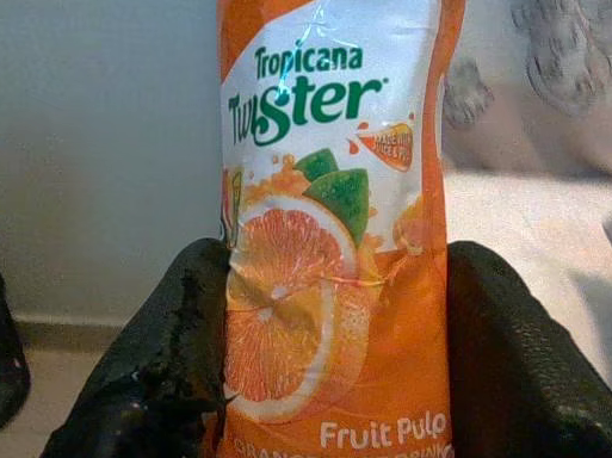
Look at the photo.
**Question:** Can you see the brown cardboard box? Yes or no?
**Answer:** no

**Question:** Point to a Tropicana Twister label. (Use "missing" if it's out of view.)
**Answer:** x=334, y=229

